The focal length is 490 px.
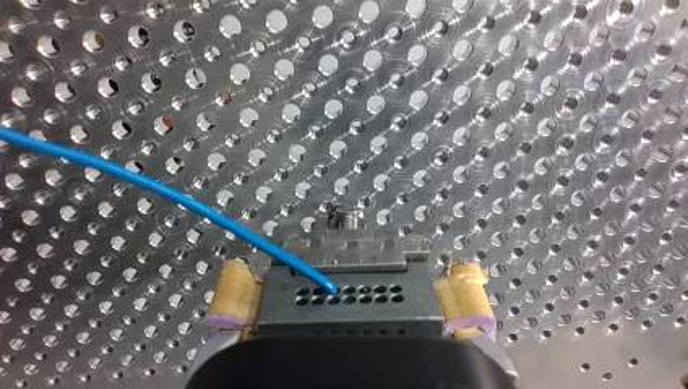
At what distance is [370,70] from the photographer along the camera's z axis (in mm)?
219

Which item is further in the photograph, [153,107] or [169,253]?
[169,253]

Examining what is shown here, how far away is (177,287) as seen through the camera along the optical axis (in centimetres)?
27.0

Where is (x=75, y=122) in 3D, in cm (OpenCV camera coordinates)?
(-12.6, -4.0, 22.8)

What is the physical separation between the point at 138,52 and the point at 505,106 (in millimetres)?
167

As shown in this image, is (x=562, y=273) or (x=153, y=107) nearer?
(x=153, y=107)

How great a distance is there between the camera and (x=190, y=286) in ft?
0.888

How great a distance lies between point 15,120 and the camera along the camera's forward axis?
0.226 m

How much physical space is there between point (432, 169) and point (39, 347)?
0.817ft

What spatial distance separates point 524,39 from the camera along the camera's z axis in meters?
0.216

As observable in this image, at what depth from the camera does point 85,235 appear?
0.837ft

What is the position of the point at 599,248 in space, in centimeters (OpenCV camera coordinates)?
(13.7, 2.2, 26.6)

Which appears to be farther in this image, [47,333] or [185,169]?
[47,333]

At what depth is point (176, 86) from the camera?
0.724 feet

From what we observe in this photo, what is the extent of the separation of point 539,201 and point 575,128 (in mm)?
40

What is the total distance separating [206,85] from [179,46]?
0.019m

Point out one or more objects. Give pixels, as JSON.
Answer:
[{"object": "grey connector", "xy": [349, 286]}, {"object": "blue cable", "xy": [164, 188]}]

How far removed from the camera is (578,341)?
0.295 m
